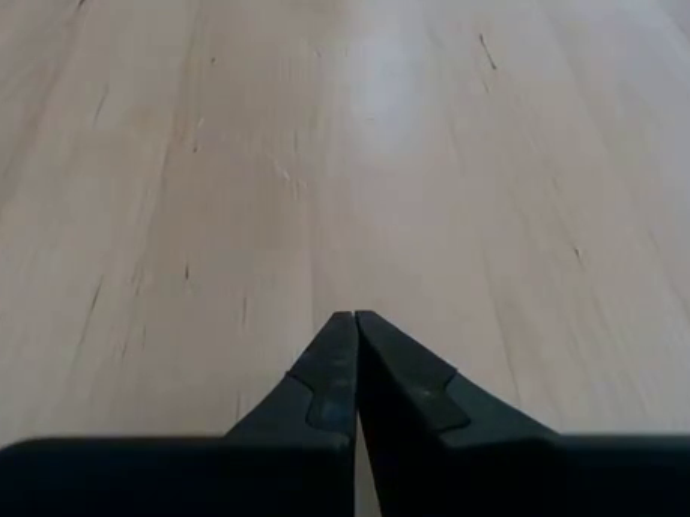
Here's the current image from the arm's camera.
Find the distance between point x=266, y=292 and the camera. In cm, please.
approximately 12.7 cm
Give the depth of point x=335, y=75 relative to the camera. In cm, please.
approximately 17.7 cm
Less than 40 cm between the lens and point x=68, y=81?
yes
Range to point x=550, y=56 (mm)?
approximately 184 mm
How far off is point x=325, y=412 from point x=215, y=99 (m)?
approximately 0.138 m
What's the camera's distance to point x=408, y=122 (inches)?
approximately 6.4 in
